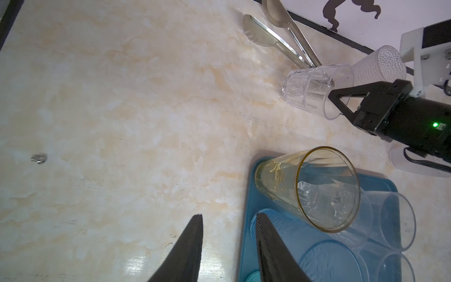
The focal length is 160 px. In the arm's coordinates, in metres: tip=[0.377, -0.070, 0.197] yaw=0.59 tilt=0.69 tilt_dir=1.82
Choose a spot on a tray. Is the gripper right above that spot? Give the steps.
Tray: pixel (371, 183)
Where the gripper would land: (199, 186)
Gap right in the image ≈ 0.390 m
Gap up in the image ≈ -0.009 m
Image right, in the arm's axes = (cos(yaw), sin(yaw)) = (cos(0.59), sin(0.59)) = (0.831, 0.556)
Image up, in the arm's axes = (-sin(yaw), cos(yaw)) = (-0.556, 0.831)
Move = gap right × image right + gap up × image up = 0.390 × (0.831, 0.556) + (-0.009) × (-0.556, 0.831) = (0.329, 0.209) m
Target = tip + move = (0.377, -0.070) + (0.329, 0.209) = (0.706, 0.139) m
Distance to move = √(0.329² + 0.209²) = 0.390 m
Lined up (within 0.02 m)? 0.390 ≥ 0.02, so no
